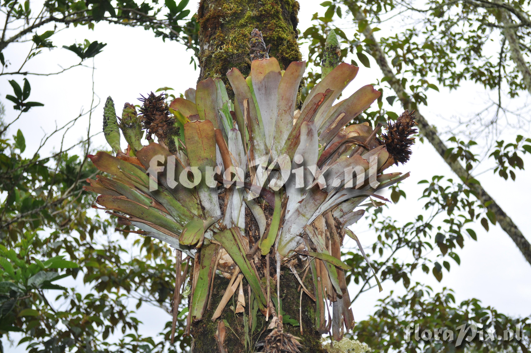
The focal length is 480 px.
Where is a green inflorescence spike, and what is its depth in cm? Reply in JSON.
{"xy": [111, 125], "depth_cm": 132.8}
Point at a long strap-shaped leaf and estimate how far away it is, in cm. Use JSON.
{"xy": [203, 161], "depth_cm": 111.0}
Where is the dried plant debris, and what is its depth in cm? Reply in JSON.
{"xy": [158, 119], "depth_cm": 124.2}
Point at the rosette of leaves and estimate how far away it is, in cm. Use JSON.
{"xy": [255, 179], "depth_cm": 116.5}
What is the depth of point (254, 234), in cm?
120.6
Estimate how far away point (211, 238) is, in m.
1.171
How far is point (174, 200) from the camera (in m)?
1.156
